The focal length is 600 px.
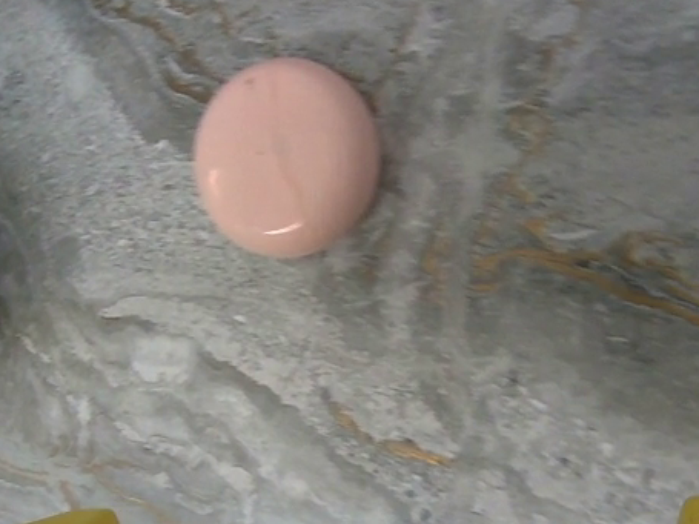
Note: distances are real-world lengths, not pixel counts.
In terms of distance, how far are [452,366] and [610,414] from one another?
39 millimetres

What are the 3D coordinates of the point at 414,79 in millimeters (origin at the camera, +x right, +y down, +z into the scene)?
(17, -46, 155)

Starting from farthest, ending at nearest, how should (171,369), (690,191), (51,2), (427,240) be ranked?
(51,2) → (171,369) → (427,240) → (690,191)

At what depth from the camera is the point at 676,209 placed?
129 millimetres

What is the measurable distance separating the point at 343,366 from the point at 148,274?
70 mm

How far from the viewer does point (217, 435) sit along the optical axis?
6.98 inches

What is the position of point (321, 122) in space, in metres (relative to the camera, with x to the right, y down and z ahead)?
(-0.006, -0.032, 0.142)

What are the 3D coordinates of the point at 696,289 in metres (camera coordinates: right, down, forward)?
(0.077, 0.006, 0.127)

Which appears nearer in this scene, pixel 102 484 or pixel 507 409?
pixel 507 409

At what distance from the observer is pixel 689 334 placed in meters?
0.13

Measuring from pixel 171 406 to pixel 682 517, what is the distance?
14.4 centimetres

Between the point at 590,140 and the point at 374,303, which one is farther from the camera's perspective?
the point at 374,303

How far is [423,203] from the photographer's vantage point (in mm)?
153

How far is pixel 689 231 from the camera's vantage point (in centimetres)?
12.8

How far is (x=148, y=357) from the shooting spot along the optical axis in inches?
7.41

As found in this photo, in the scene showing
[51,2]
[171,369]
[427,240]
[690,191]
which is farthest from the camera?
[51,2]

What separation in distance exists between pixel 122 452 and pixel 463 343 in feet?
0.38

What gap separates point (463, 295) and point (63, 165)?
13.8 cm

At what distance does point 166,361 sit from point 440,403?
86 mm

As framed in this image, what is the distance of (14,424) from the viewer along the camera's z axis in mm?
211

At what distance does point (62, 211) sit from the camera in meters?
0.20

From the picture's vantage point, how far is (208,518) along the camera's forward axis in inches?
7.01

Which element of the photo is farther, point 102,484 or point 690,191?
point 102,484
